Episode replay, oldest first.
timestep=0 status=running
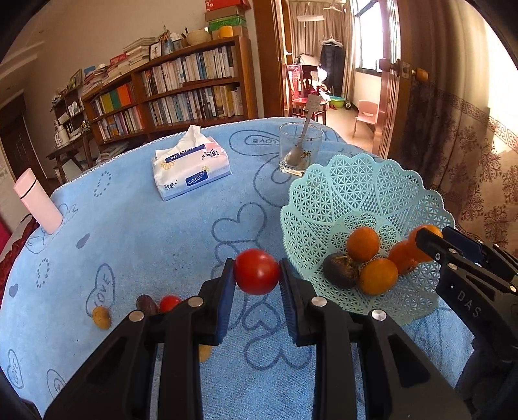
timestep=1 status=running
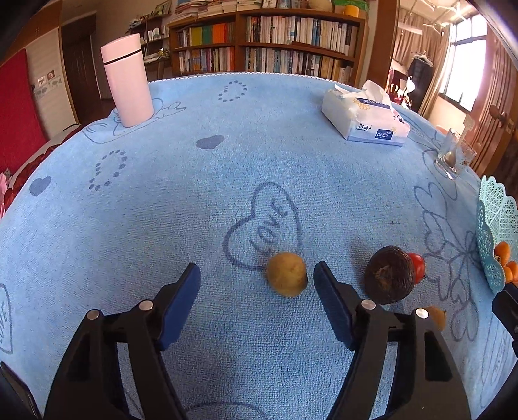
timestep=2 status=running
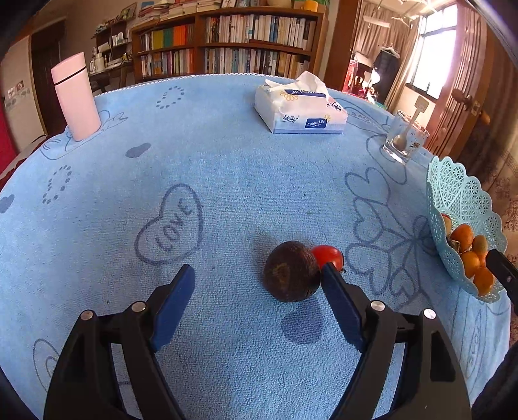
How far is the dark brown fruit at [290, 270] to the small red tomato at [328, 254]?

Somewhere around 0.033 metres.

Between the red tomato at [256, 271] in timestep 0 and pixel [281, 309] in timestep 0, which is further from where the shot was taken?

I think pixel [281, 309] in timestep 0.

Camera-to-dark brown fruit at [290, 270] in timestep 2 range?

0.117 metres or so.

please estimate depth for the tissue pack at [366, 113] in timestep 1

0.215 metres or so.

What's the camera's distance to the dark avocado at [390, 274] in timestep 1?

0.105 metres.

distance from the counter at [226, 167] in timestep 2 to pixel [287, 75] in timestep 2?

My estimate is 1.130 metres.

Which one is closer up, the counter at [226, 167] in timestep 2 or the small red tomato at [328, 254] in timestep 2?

Should be the small red tomato.

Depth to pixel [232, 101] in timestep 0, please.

Maybe 1.077 metres.

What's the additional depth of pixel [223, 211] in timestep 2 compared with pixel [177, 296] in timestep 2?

Pixel [223, 211] in timestep 2 is 0.084 metres farther back.

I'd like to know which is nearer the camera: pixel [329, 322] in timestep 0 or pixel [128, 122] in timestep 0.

Pixel [329, 322] in timestep 0 is the nearer one.

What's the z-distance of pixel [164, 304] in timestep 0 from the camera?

The depth is 0.161 metres.

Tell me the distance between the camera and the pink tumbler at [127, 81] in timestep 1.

The camera is 0.203 metres from the pink tumbler at [127, 81] in timestep 1.

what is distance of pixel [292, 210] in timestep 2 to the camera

It's 0.179 metres away.

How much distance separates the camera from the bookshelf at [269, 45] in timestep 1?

It's 0.946 metres away.

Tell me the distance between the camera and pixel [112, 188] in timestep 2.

Around 0.167 metres.

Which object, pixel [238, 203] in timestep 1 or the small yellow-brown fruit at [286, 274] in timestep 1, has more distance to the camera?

That would be pixel [238, 203] in timestep 1.

